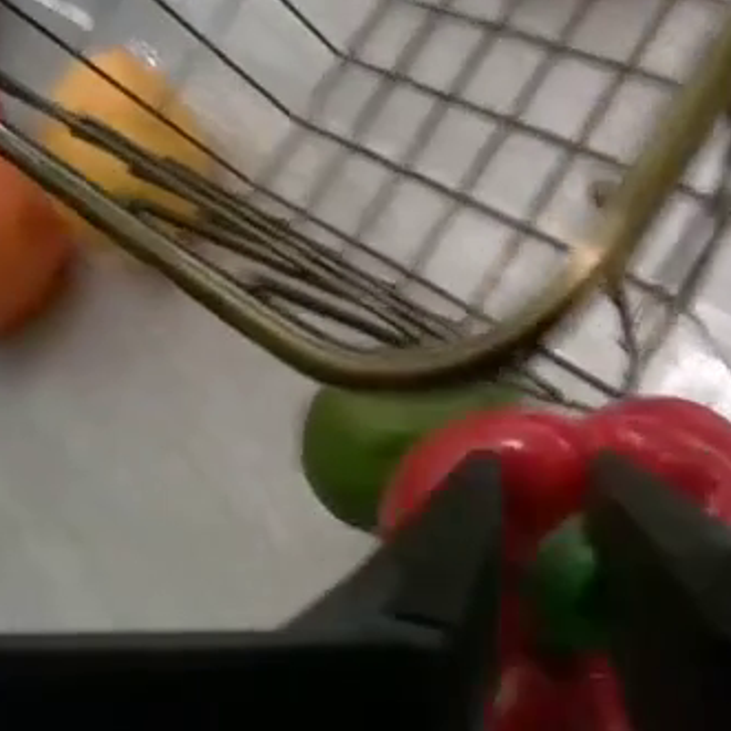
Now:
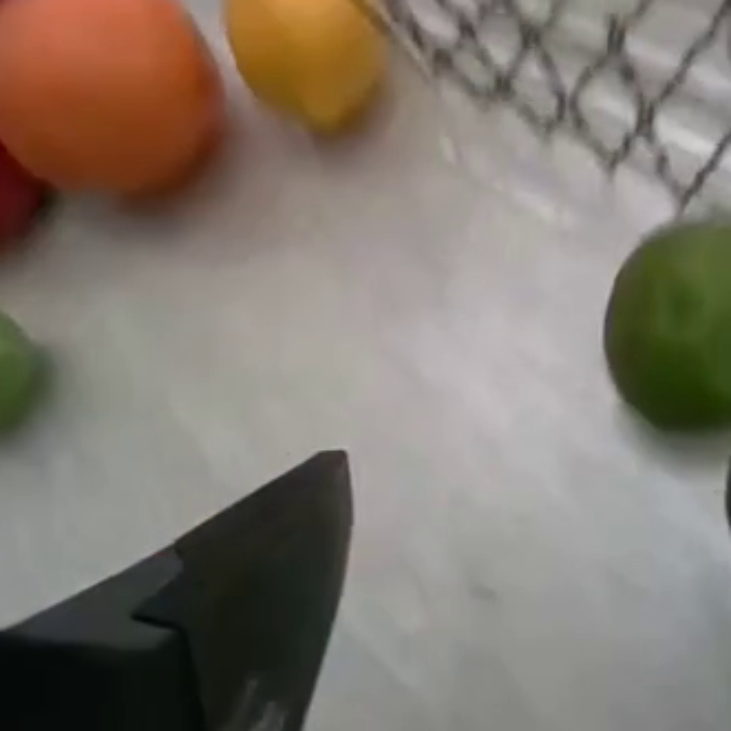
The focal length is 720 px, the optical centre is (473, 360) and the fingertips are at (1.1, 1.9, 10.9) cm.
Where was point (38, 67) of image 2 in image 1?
out of view
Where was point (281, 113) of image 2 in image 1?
[116, 243]
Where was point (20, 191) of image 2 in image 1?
out of view
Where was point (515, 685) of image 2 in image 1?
out of view
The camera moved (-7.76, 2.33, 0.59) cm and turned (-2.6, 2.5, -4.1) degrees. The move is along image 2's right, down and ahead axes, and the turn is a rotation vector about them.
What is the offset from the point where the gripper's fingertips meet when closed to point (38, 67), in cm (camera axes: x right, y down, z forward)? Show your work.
Match in image 1: out of view, so can't triangulate
Depth by eye ≈ 22.3 cm
Right of the camera ≈ -13.7 cm
Down from the camera ≈ -9.2 cm
Offset = (right, down, depth) - fingertips = (-13.7, -9.2, 22.3) - (1.1, 1.9, 10.9) = (-14.8, -11.1, 11.4) cm
Would the fingertips close on that exact spot? no
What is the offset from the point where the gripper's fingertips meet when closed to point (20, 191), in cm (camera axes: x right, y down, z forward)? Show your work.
Match in image 1: out of view, so can't triangulate
Depth by eye ≈ 27.4 cm
Right of the camera ≈ -17.5 cm
Down from the camera ≈ -6.5 cm
Offset = (right, down, depth) - fingertips = (-17.5, -6.5, 27.4) - (1.1, 1.9, 10.9) = (-18.6, -8.4, 16.5) cm
Would the fingertips close on that exact spot? no
